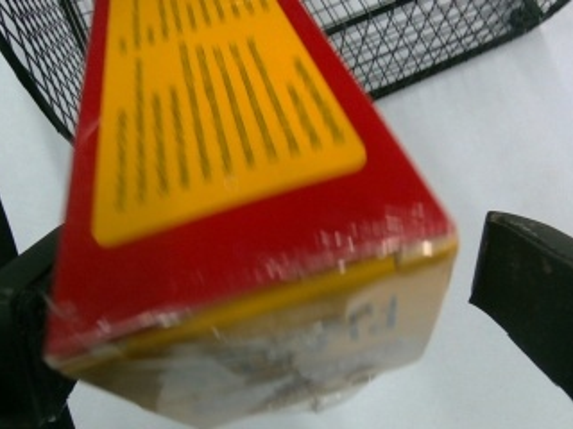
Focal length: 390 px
(1) What distance separates point (x=475, y=319) from the camera?
1) 10 in
2) 15 in
Solution: 1) 10 in
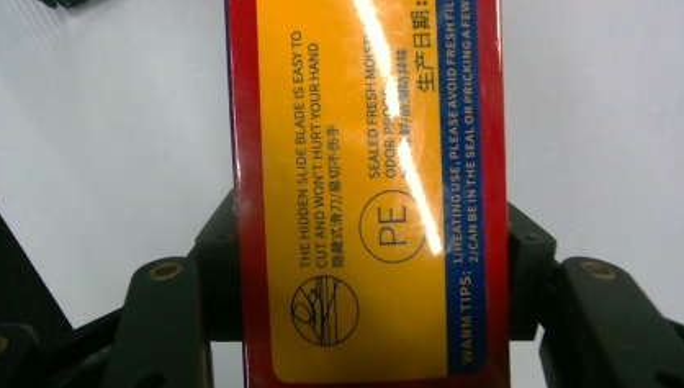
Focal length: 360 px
(2) What distance separates point (x=190, y=25) from the camera?
1) 6 in
2) 3 in
3) 8 in
4) 4 in
Solution: 3) 8 in
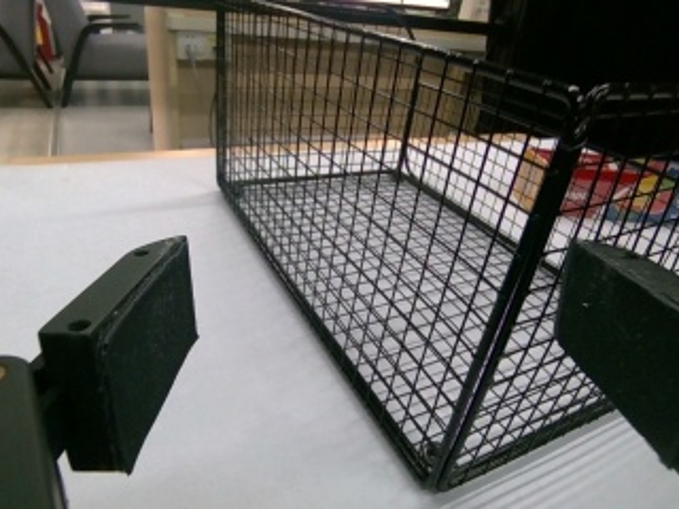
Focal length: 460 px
(3) What distance separates point (x=425, y=467) from the camera?
1) 8 in
2) 17 in
Solution: 1) 8 in
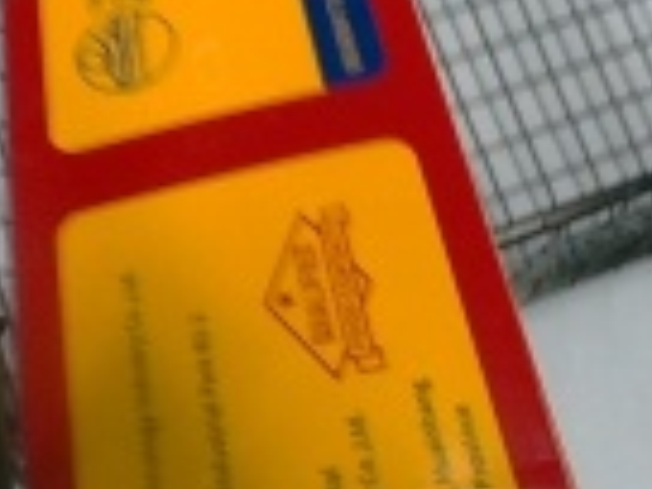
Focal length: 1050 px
(4) What distance separates point (x=433, y=127) from the camera?
1) 3 in
2) 5 in
3) 8 in
Solution: 2) 5 in
